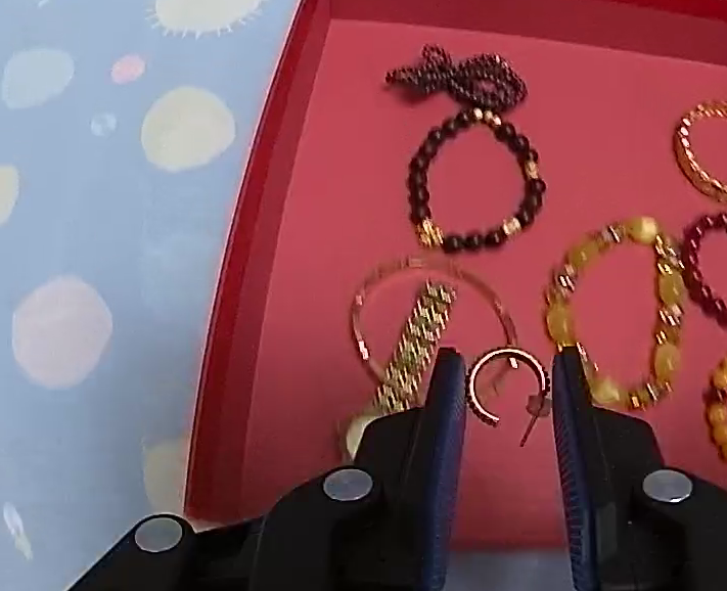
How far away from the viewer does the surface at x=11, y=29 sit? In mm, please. The z-distance from the camera to the surface at x=11, y=29 is 307 millimetres.
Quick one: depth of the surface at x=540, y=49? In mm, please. Relative to the camera, the surface at x=540, y=49 sits at a depth of 281 millimetres.
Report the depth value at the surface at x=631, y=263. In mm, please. The camera sees the surface at x=631, y=263 at a depth of 233 millimetres.
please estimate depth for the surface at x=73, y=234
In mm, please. The camera is separated from the surface at x=73, y=234 by 248 millimetres.
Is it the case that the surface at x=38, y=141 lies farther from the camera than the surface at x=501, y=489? yep
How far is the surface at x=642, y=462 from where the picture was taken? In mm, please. The range from the camera to the surface at x=642, y=462 is 84 millimetres.
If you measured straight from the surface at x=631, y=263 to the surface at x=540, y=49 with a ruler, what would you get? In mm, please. As the crow flies, the surface at x=631, y=263 to the surface at x=540, y=49 is 121 millimetres.
